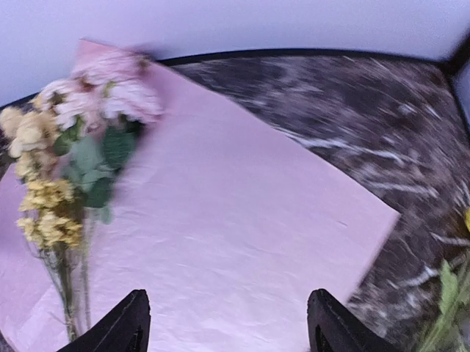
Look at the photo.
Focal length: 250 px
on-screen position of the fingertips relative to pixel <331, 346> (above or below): above
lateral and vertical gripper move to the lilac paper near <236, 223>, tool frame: 0.008 m right / 0.079 m down
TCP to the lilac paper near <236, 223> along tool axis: 0.165 m
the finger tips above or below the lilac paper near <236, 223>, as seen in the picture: below
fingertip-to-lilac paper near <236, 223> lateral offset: 0.008 m right
